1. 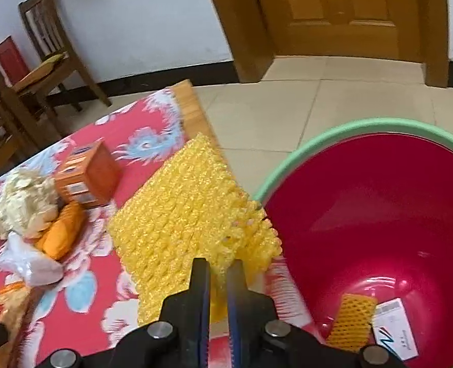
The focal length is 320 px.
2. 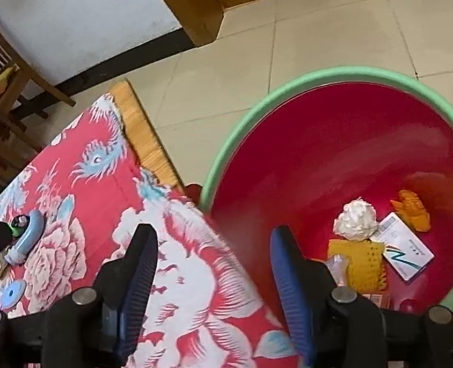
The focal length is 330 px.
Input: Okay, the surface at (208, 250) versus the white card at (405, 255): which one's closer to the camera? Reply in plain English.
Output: Checking the surface at (208, 250) against the white card at (405, 255), the one with less depth is the surface at (208, 250).
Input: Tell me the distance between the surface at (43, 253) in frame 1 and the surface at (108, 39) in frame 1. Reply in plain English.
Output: As the crow flies, the surface at (43, 253) in frame 1 to the surface at (108, 39) in frame 1 is 172.6 cm.
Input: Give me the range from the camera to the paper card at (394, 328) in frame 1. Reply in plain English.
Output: Looking through the camera, the paper card at (394, 328) in frame 1 is about 33.6 cm away.
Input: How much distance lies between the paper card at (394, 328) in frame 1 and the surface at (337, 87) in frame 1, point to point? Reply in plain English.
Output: The 3D distance between the paper card at (394, 328) in frame 1 and the surface at (337, 87) in frame 1 comes to 113.5 cm.
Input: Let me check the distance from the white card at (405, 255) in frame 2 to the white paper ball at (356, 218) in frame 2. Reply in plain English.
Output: Straight-line distance, the white card at (405, 255) in frame 2 to the white paper ball at (356, 218) in frame 2: 8.5 cm.
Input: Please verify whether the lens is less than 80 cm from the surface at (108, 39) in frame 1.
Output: No.
